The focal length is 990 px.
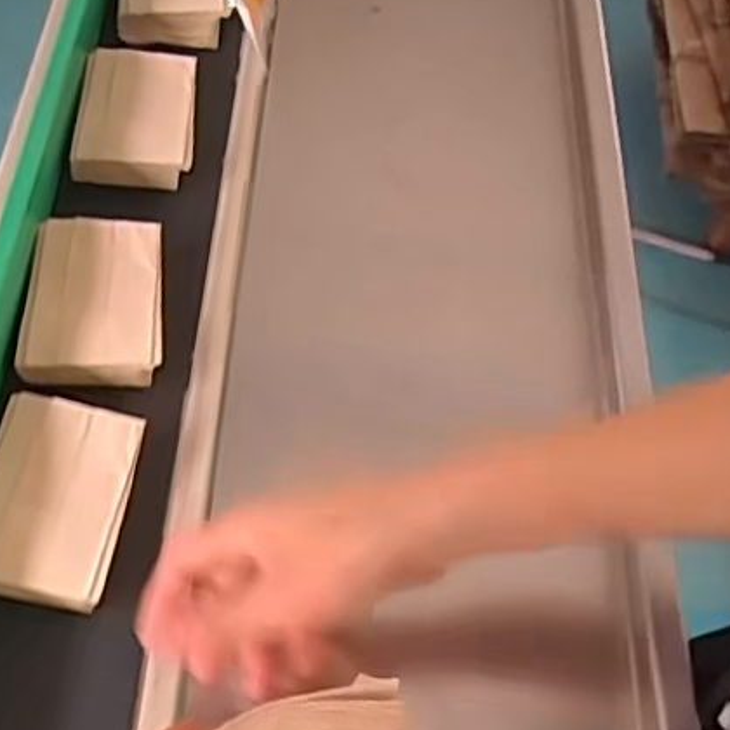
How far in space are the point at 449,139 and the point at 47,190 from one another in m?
0.559

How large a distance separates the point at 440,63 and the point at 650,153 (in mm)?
865

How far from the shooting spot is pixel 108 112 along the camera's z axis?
646mm

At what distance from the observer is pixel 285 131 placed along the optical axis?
3.415ft

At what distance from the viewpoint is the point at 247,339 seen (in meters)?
1.189

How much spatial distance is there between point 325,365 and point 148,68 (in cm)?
59.9

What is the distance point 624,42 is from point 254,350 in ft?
3.124

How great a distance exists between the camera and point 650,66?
1.710 meters

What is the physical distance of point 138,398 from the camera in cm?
56.7

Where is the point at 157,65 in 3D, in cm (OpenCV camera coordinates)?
(-14.7, -21.0, 68.0)

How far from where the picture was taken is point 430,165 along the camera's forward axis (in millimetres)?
1090

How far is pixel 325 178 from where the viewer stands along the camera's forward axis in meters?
1.085

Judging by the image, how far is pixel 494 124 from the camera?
1.067 meters

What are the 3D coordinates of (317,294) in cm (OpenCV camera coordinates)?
(-6.0, -8.5, 117.4)

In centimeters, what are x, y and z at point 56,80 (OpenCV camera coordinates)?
(-21.1, -19.4, 65.6)

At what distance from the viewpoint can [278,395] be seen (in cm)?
123.1
